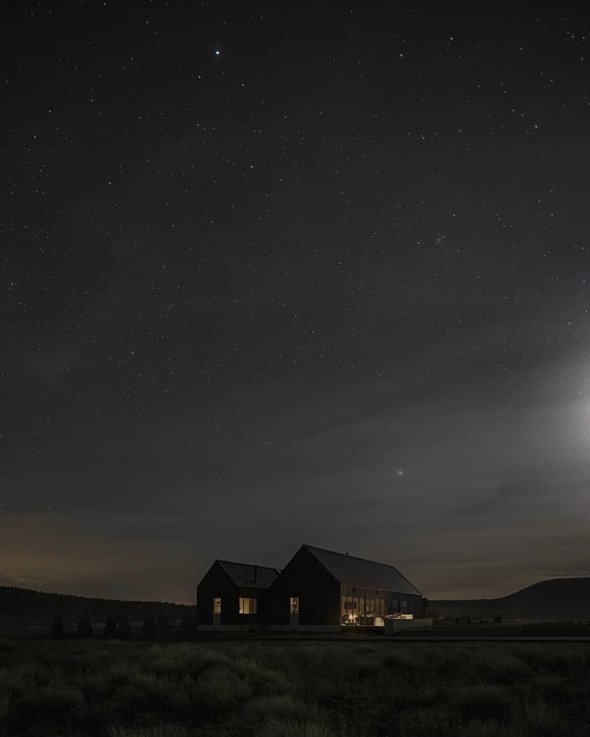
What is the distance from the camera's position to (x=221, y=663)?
17608 mm

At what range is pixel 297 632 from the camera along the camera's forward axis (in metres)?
48.2

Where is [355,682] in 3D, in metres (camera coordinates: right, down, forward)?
(1.39, 7.28, 15.41)

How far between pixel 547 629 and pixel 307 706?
35.0 metres

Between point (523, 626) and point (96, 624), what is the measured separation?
52.6m

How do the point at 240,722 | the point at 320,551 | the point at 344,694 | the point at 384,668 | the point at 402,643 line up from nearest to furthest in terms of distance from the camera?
the point at 240,722 < the point at 344,694 < the point at 384,668 < the point at 402,643 < the point at 320,551

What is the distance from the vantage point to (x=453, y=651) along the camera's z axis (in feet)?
69.6

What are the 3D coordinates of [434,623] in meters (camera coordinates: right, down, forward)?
(14.58, 26.79, 69.80)

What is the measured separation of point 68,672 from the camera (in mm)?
17710

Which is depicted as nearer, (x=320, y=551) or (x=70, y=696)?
(x=70, y=696)

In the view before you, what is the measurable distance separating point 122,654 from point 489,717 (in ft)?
44.8

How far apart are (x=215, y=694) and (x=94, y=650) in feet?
42.4

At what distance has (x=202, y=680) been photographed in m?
14.9

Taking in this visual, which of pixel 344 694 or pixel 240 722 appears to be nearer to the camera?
pixel 240 722

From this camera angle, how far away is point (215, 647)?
25.7 metres

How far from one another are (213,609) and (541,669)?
3813 cm

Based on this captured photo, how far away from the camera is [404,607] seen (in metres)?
63.7

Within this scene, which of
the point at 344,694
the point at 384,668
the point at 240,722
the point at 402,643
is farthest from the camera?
the point at 402,643

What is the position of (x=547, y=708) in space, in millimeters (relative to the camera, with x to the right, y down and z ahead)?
(4521, 6114, 11996)

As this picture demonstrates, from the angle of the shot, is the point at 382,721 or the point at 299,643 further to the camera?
the point at 299,643

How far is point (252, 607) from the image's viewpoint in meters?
52.7

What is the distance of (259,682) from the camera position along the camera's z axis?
15.4m

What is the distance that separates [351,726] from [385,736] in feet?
2.20
